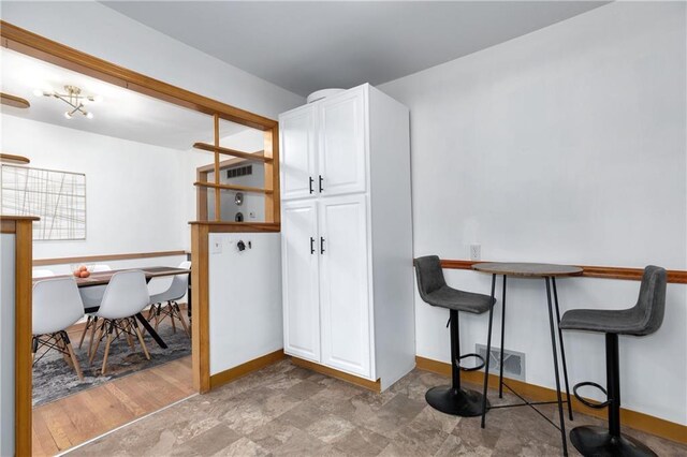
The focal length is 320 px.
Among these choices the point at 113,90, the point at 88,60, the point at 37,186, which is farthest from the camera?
the point at 37,186

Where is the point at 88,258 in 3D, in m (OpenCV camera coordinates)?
(-3.40, 0.39, 4.34)

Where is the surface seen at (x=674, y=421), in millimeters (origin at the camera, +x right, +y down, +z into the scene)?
(1866, 1086, 1831)

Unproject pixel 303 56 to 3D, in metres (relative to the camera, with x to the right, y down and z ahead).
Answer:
(-0.32, -1.35, 2.55)

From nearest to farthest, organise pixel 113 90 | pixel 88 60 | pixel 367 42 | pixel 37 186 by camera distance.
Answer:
pixel 88 60 → pixel 367 42 → pixel 113 90 → pixel 37 186

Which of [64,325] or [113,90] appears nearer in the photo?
[64,325]

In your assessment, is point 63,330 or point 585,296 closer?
point 585,296

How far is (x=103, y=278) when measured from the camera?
324 cm

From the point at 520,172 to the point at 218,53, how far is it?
2.44 meters

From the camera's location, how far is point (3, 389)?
4.44 ft

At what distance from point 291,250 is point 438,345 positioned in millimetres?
1472

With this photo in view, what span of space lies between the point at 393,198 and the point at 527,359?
150 cm

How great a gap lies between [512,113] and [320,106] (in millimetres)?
1437

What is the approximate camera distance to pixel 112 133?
4.43 metres

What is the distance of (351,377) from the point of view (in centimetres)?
253

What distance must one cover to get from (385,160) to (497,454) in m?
1.94

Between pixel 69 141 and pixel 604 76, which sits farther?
pixel 69 141

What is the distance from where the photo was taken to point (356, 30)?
2.24 metres

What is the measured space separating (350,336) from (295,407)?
23.4 inches

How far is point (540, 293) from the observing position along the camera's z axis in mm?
2260

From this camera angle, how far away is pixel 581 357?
6.93 ft

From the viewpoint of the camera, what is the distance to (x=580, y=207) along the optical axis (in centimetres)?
211

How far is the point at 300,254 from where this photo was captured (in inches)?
108
